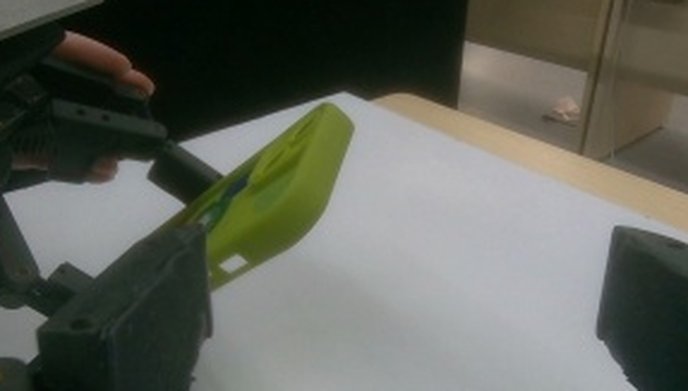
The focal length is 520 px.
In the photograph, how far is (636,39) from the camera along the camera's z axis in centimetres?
152.9

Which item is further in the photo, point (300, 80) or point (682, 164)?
point (682, 164)

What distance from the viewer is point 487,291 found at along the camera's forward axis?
1.104 feet

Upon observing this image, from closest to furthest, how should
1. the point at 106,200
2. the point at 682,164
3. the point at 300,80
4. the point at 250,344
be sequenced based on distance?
the point at 250,344 < the point at 106,200 < the point at 300,80 < the point at 682,164

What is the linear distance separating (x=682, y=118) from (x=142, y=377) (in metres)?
2.500

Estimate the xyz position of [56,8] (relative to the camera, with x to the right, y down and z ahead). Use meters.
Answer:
(-0.094, -0.061, 0.174)

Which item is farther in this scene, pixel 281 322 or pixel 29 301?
pixel 281 322

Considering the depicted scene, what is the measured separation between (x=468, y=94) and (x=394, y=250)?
2.183 m

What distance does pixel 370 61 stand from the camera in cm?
148.4

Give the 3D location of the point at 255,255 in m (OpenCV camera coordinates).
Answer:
(-0.028, 0.019, 0.166)

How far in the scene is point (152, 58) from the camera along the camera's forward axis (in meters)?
1.021

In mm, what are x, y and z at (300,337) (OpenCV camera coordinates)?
(-26, 85, 312)

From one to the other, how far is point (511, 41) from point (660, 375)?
1.942m

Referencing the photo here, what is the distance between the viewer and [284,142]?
8.35 inches

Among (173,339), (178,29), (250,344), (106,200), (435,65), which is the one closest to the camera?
(173,339)

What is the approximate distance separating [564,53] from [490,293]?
1610 mm

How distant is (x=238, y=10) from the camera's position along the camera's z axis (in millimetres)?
1149

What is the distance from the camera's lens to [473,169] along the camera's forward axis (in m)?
0.481

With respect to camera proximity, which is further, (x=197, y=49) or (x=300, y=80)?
(x=300, y=80)

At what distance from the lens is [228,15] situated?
113.6cm

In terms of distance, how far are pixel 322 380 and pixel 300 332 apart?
0.130 ft

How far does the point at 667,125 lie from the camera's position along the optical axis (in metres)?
2.058

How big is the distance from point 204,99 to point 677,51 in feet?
4.242
